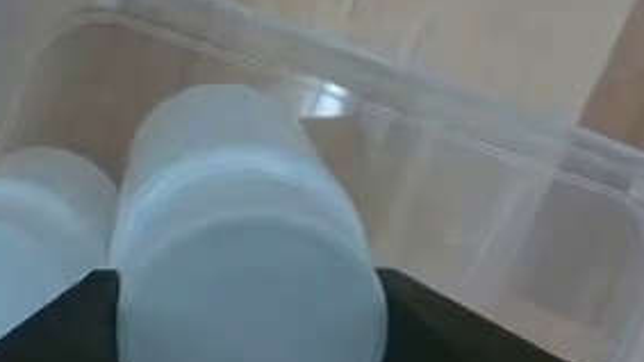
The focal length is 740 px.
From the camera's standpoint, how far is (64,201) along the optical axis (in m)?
0.127

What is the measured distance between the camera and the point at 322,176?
111mm

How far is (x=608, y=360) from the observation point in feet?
0.727

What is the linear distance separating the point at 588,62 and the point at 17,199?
0.149 metres

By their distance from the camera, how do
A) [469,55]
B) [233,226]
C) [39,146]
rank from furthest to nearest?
[469,55], [39,146], [233,226]

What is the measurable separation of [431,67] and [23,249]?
0.119 m

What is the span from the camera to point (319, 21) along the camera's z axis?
0.612 ft

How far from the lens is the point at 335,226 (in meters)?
0.097

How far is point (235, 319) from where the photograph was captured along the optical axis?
0.314 ft

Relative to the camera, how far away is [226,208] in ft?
0.307

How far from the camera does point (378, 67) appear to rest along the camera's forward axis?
19.2 centimetres

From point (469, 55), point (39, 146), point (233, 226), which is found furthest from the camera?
point (469, 55)

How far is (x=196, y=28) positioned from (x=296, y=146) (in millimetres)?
71

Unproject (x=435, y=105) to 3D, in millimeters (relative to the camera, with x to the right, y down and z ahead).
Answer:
(28, -19, 197)

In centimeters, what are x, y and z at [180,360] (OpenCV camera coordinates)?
(-1.9, 2.4, 9.6)

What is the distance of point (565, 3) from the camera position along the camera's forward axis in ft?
0.656

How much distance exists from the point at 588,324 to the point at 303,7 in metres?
0.115

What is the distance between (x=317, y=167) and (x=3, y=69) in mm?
99

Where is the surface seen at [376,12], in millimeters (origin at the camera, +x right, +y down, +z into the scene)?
(13, -42, 189)

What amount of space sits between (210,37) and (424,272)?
0.273 ft

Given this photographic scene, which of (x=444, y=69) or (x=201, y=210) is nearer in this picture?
(x=201, y=210)

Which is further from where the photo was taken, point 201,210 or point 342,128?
point 342,128
